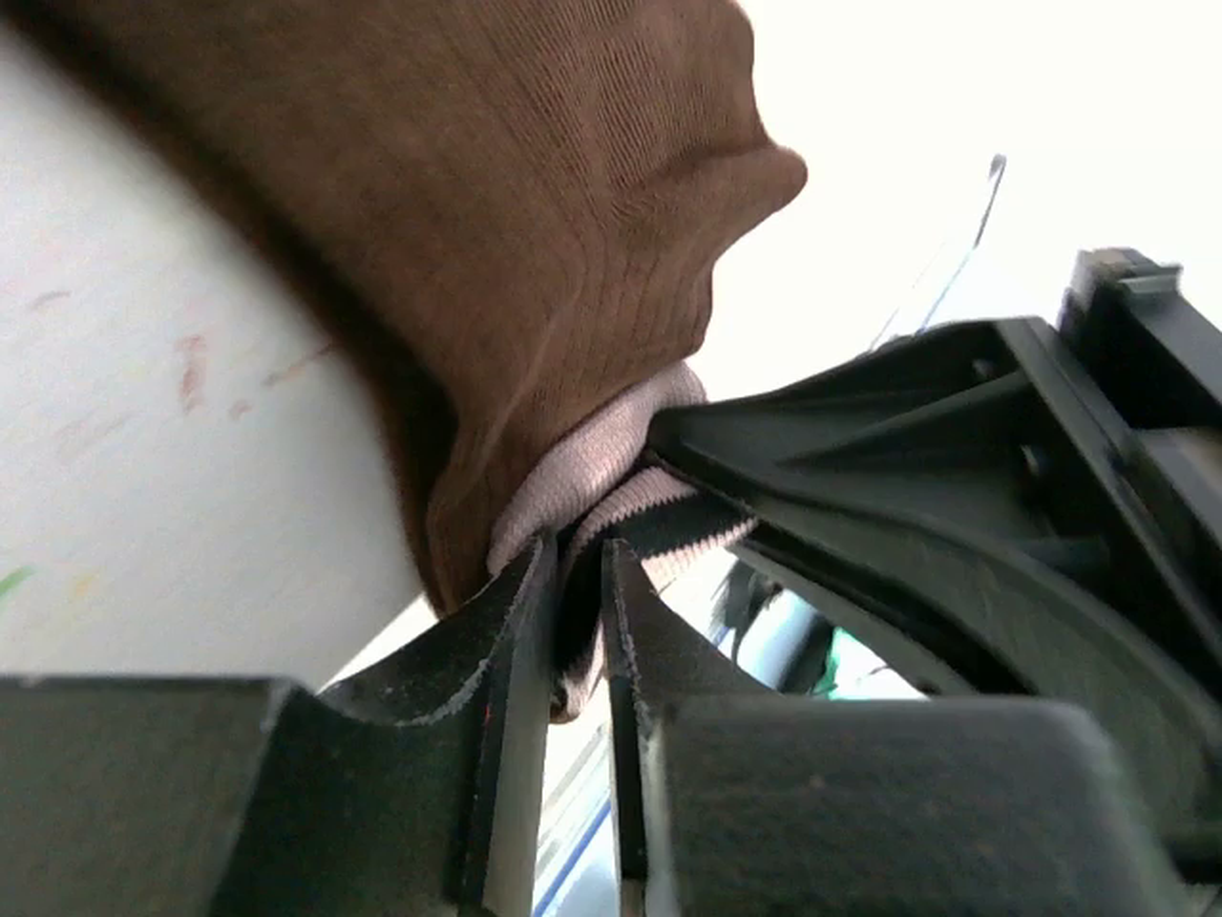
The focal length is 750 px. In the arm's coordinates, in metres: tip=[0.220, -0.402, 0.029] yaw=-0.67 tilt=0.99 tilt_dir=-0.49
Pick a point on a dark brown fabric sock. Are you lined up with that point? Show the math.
Dark brown fabric sock: pixel (527, 176)
Going straight down, the gripper lands at: (578, 552)
Gap right in the image ≈ 0.004 m
Gap up in the image ≈ 0.072 m
Image right, in the arm's axes = (cos(yaw), sin(yaw)) = (cos(-0.67), sin(-0.67)) = (0.784, -0.621)
Image up, in the arm's axes = (-sin(yaw), cos(yaw)) = (0.621, 0.784)
Move = gap right * image right + gap up * image up = 0.004 * (0.784, -0.621) + 0.072 * (0.621, 0.784) = (0.048, 0.054) m
New position = tip + move = (0.220, -0.402) + (0.048, 0.054) = (0.268, -0.348) m
Distance to move = sqrt(0.048^2 + 0.054^2) = 0.072 m
Lined up (within 0.02 m)? 0.072 >= 0.02, so no
